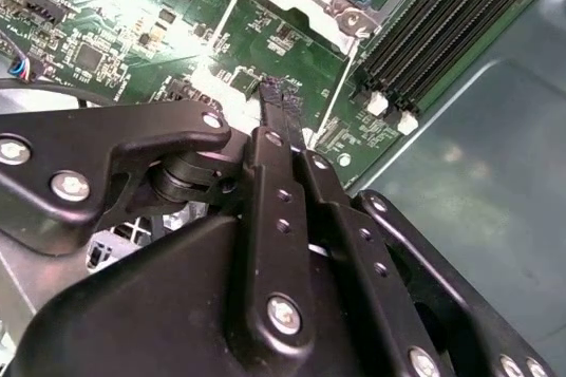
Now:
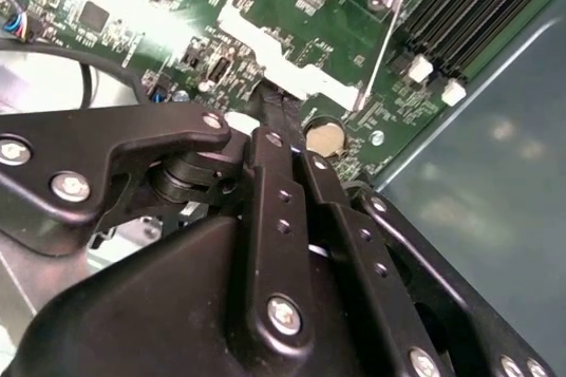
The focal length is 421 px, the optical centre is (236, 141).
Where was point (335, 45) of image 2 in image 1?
[304, 81]
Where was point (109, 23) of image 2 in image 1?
[102, 63]
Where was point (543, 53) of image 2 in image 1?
[484, 90]
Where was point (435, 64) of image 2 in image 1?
[391, 100]
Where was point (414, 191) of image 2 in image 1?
hidden
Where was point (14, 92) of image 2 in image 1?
hidden
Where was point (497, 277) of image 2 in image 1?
hidden
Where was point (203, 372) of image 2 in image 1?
on the gripper
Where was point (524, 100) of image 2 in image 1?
[466, 133]
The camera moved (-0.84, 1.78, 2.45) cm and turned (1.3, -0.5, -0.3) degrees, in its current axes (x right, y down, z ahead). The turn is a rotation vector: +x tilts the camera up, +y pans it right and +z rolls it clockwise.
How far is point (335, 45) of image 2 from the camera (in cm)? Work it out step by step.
Same point in image 1: (304, 81)
Lens distortion: small
Without the rotation = (304, 81) rotated by (-1.3, 0.5, 0.3) degrees = (308, 91)
Shift in y = 91 - 45 = 46 px
Pixels from centre = 91 - 141 = -50 px
Depth = (focal length · move down - pixels from centre · move ahead) / shift = (421 · 1.78 - (-50) · 2.45) / 46 = (749.38 - (-122.5)) / 46 = 871.88 / 46 = 19.0 cm
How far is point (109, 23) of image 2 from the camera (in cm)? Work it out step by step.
Same point in image 1: (102, 63)
Lens distortion: small
Without the rotation = (102, 63) rotated by (-1.3, 0.5, 0.3) degrees = (107, 72)
Shift in y = 72 - 23 = 49 px
Pixels from centre = 72 - 141 = -69 px
Depth = (focal length · move down - pixels from centre · move ahead) / shift = (421 · 1.78 - (-69) · 2.45) / 49 = (749.38 - (-169.05)) / 49 = 918.43 / 49 = 18.7 cm
